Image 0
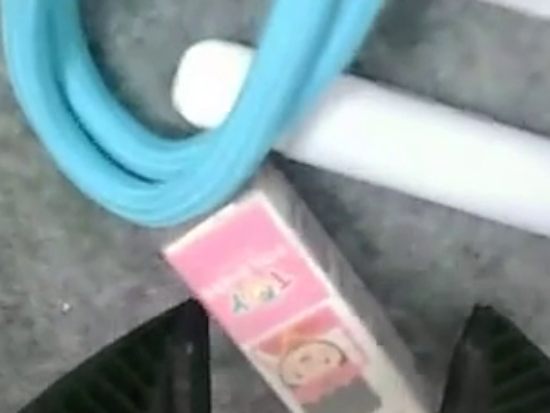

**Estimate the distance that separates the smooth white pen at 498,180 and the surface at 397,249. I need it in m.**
0.020 m.

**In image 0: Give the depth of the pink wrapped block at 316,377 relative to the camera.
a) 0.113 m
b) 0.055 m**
a)

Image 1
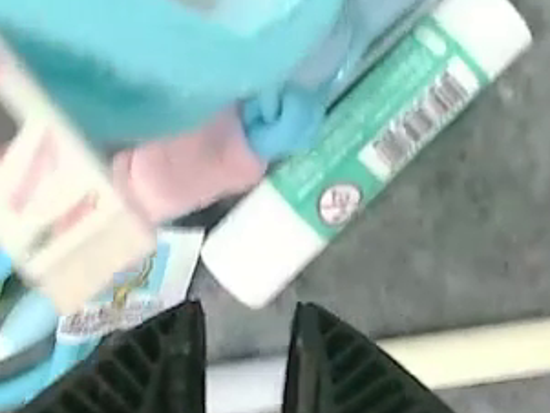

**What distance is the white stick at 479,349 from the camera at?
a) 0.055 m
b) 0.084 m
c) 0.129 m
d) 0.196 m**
d)

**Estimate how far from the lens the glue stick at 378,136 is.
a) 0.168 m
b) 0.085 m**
a)

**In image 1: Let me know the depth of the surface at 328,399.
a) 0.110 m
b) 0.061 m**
a)

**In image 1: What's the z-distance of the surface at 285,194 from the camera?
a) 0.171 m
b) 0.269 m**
a)

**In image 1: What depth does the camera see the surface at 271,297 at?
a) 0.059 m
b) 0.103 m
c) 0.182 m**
c)

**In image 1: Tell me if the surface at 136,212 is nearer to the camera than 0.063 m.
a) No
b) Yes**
a)

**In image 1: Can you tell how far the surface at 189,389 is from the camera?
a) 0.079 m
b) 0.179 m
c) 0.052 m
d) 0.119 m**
d)

